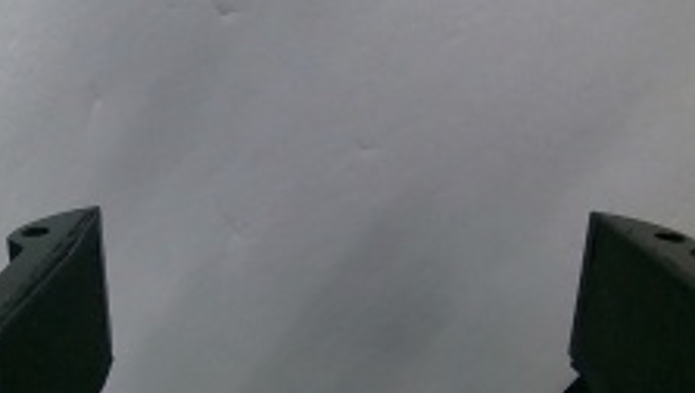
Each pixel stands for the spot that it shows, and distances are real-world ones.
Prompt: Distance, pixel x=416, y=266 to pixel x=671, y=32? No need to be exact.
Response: I get 72 mm.

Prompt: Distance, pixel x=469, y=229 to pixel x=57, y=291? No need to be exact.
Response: I get 99 mm.

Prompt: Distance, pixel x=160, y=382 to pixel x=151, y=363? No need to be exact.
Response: I get 6 mm.

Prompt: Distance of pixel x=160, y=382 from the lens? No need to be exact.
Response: Somewhere near 167 mm.

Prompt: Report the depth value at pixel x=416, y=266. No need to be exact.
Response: The camera is 160 mm from pixel x=416, y=266.

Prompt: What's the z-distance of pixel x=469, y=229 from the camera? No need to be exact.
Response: Pixel x=469, y=229 sits about 157 mm away.

